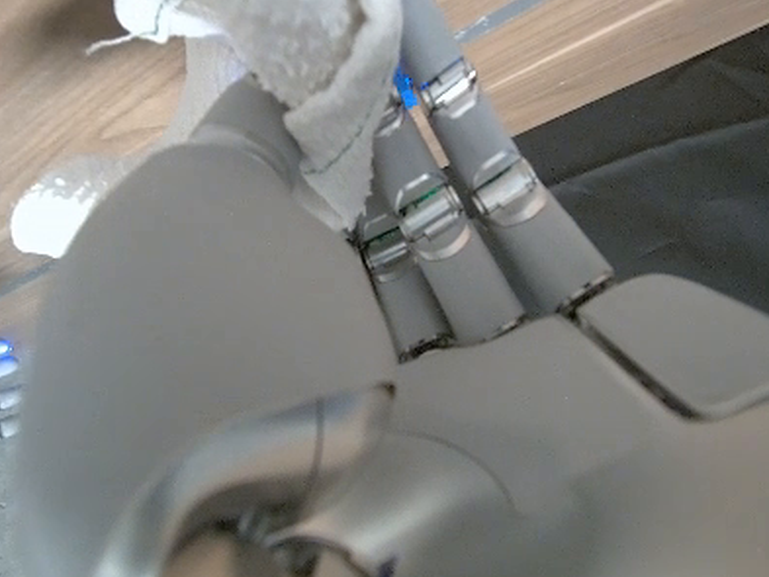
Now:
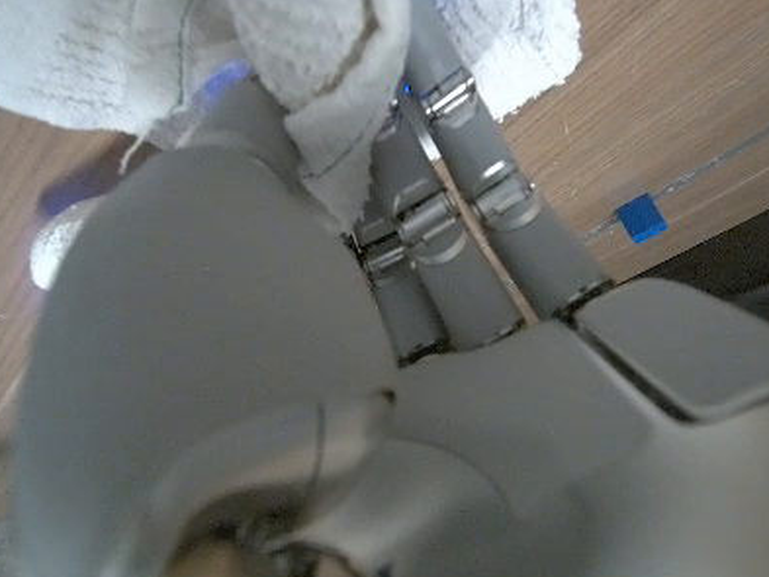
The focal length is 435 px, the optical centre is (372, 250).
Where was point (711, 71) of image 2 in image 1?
out of view
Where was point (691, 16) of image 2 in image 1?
out of view
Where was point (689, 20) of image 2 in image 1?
out of view
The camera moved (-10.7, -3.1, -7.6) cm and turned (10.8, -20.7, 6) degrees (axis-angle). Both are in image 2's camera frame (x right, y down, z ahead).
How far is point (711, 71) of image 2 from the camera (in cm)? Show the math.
Match in image 1: out of view, so can't triangulate
Estimated depth ≈ 23.2 cm
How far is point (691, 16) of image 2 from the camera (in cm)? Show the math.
Match in image 1: out of view, so can't triangulate
Estimated depth ≈ 19.0 cm
